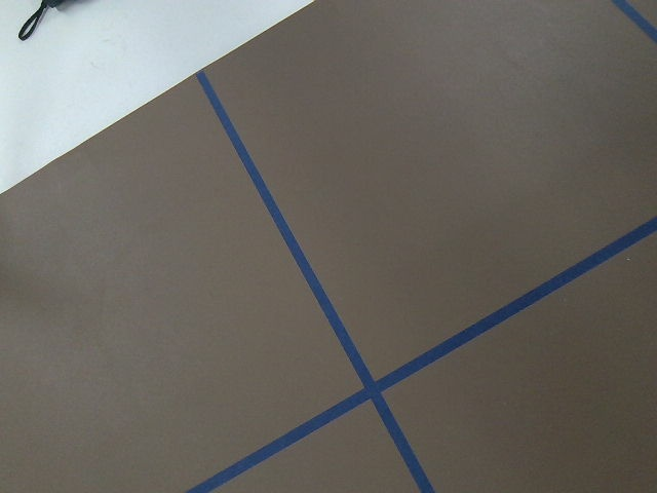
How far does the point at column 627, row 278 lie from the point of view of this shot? 39.8cm
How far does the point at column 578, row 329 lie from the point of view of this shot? 39.5cm
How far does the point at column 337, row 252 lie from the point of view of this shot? 45.5cm
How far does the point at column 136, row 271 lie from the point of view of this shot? 49.1cm
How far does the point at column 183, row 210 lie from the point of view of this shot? 50.1cm
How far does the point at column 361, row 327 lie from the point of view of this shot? 42.9cm
